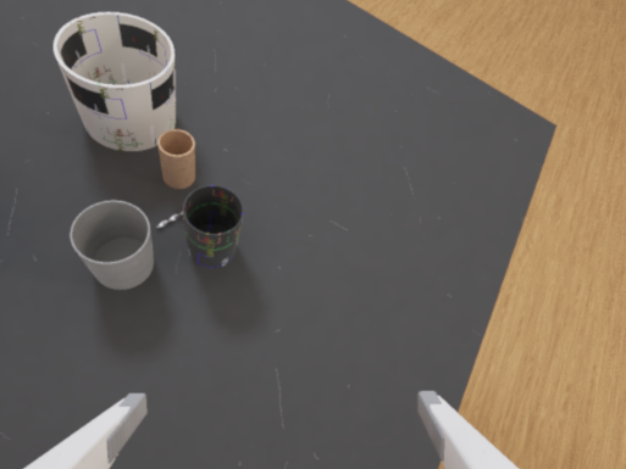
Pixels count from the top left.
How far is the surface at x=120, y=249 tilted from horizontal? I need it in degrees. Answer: about 0°
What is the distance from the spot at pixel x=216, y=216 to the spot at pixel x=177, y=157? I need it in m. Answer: about 0.068 m
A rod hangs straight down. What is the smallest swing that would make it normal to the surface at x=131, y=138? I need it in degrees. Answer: about 87°
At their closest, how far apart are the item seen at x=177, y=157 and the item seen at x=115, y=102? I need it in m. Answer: about 0.029 m
